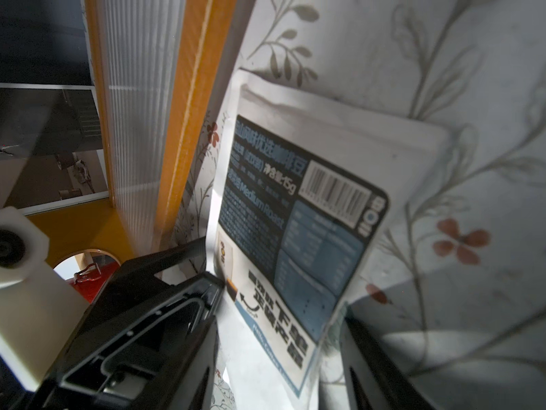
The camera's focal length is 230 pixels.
Of pixel 211,176 and pixel 27,201, the more remote from the camera is pixel 27,201.
As the crow flies, pixel 211,176 to pixel 27,201 is 15 inches.
Pixel 195,67 has a depth from the camera of 4 inches.
Between pixel 275,112 and pixel 234,270, the distance is 3 inches.
Comparing pixel 275,112 and pixel 210,111, the more distant object is pixel 210,111.
The 3D distance between pixel 207,336 and pixel 195,67 comes to 4 inches.
As for pixel 234,270 and pixel 207,336, the farther away is pixel 234,270.
